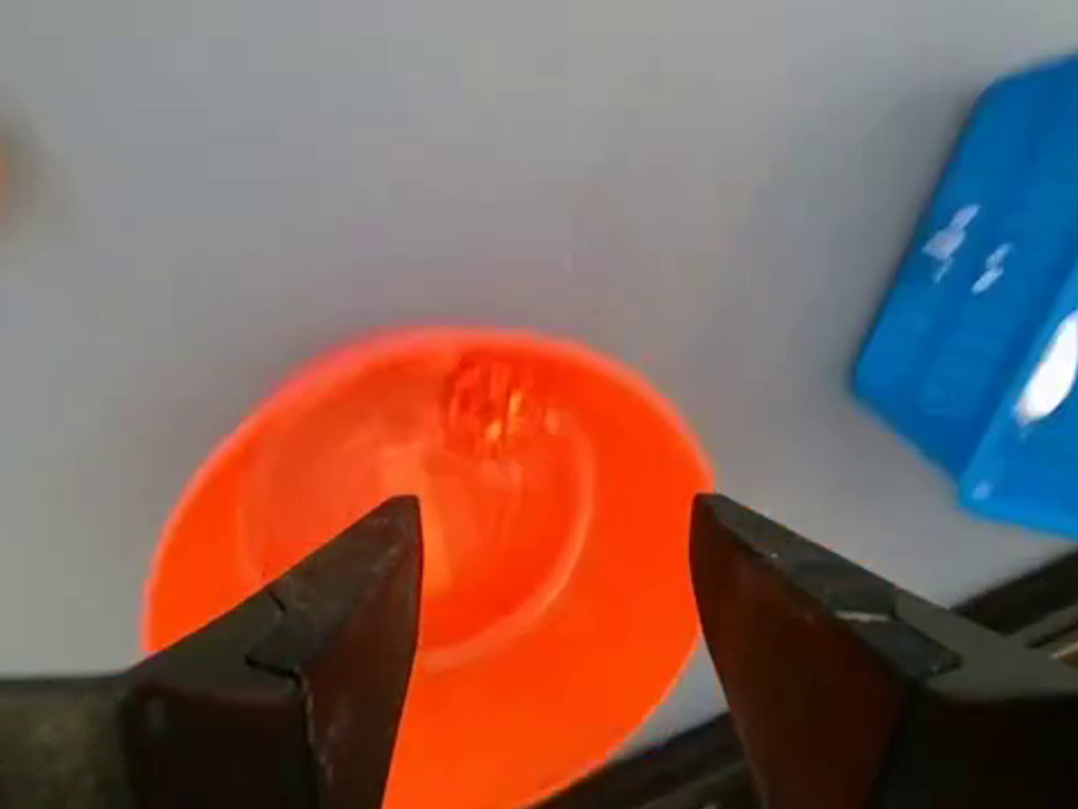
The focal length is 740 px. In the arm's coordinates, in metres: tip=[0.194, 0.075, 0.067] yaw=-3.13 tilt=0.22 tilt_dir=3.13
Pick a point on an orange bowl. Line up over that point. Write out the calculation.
Orange bowl: at (493, 421)
Spot straight below the gripper: (469, 385)
Offset right in the image ≈ 0.006 m
Offset up in the image ≈ -0.010 m
Image right, in the arm's axes = (cos(yaw), sin(yaw)) = (cos(-3.13), sin(-3.13)) = (-1.000, -0.012)
Image up, in the arm's axes = (-sin(yaw), cos(yaw)) = (0.012, -1.000)
Move = offset right × image right + offset up × image up = 0.006 × (-1.000, -0.012) + (-0.010) × (0.012, -1.000) = (-0.006, 0.010) m
Target = tip + move = (0.194, 0.075) + (-0.006, 0.010) = (0.188, 0.085) m
Length of the move = √((-0.006)² + 0.010²) = 0.012 m
Lined up to begin with (within 0.02 m)? 0.012 < 0.02, so yes
